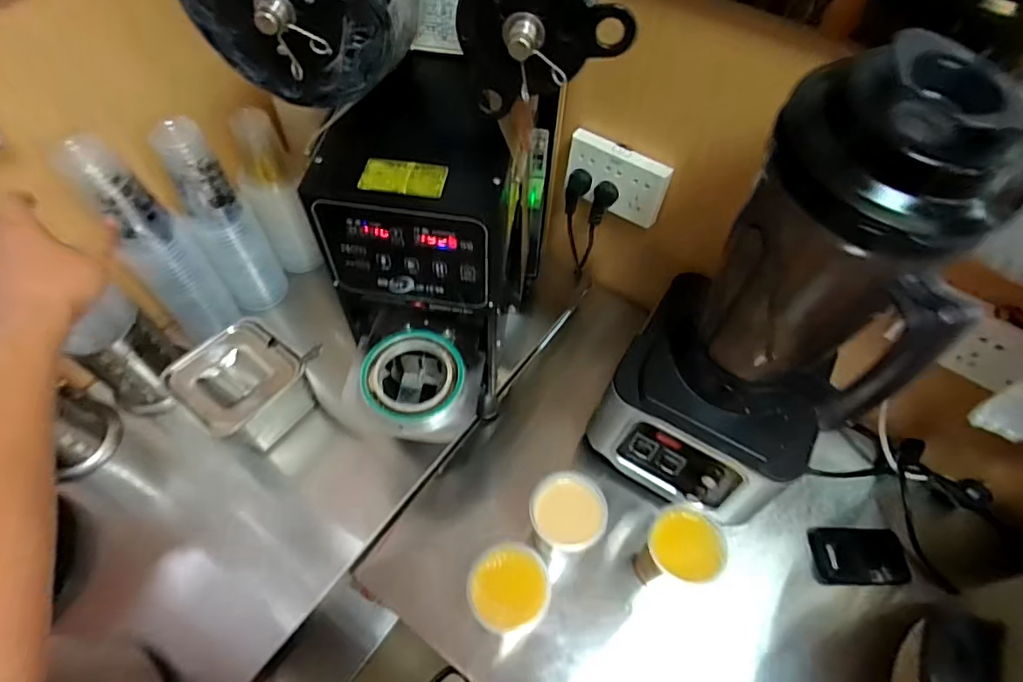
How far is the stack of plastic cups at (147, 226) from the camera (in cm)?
73.9
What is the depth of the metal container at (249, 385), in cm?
75.3
